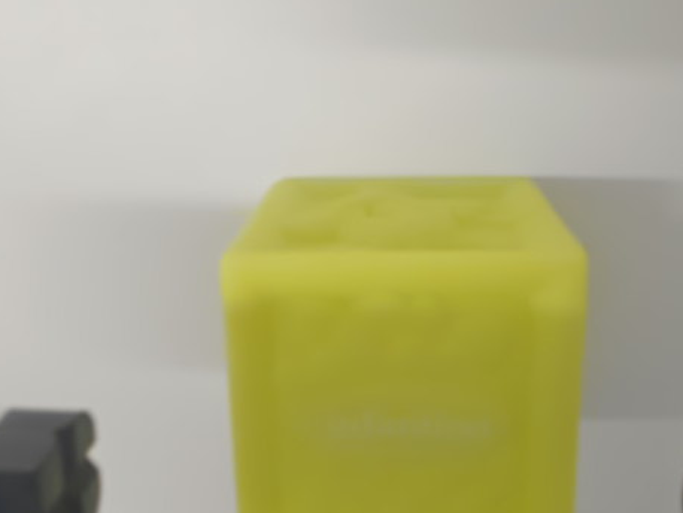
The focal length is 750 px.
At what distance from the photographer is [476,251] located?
113 mm

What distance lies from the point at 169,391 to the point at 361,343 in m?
0.075

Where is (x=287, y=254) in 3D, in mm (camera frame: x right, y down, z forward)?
(-8, 0, 115)

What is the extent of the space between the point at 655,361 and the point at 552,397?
0.187 feet

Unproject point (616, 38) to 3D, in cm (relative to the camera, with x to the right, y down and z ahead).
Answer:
(5.4, -4.3, 14.3)

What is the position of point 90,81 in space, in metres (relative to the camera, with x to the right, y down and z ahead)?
(-0.050, -0.035, 0.156)

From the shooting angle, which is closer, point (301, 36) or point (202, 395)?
point (301, 36)

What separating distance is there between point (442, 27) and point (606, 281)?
0.063m

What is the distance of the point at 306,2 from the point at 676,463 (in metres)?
0.128

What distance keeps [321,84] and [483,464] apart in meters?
0.080

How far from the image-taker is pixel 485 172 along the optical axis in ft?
0.504

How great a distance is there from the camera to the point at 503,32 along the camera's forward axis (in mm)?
145

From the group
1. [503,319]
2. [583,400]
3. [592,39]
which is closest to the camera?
[503,319]

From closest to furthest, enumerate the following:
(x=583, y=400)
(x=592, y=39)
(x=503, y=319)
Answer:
1. (x=503, y=319)
2. (x=592, y=39)
3. (x=583, y=400)

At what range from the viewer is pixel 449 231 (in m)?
0.121

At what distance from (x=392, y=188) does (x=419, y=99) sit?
20 mm

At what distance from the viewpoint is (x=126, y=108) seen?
157 mm

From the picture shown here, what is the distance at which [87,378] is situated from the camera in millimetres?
176

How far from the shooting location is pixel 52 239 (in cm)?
16.7

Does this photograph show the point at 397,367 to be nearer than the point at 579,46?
Yes

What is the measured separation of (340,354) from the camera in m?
0.116

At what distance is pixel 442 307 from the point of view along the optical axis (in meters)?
0.113

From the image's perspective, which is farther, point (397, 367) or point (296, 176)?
point (296, 176)
